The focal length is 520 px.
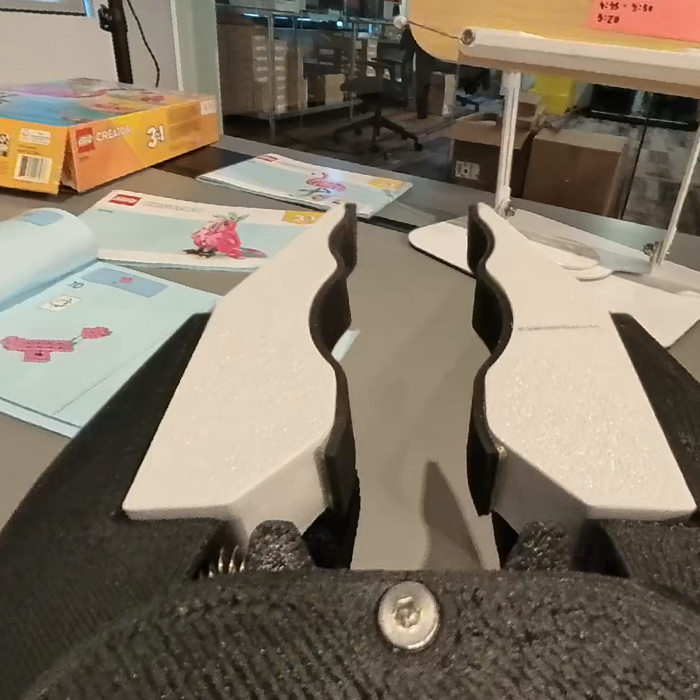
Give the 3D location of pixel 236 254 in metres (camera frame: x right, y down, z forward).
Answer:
(-0.082, -0.075, 0.394)

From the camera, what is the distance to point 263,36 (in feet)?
11.235

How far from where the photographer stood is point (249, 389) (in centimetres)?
8.5

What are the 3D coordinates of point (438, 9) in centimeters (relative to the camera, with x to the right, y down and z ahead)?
(7.1, -27.2, 36.6)

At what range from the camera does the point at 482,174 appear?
3.000 metres

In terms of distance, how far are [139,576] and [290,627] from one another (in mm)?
20

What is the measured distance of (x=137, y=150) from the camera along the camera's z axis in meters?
0.539

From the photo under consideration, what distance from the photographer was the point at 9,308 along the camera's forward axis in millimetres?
323

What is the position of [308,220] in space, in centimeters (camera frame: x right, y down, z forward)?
(-3.5, -11.8, 45.6)

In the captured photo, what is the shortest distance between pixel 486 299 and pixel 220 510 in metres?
0.060

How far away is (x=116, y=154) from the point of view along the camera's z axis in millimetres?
514

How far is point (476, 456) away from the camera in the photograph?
0.226 meters

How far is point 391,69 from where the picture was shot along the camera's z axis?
4.002 meters

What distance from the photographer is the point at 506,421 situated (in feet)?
0.246
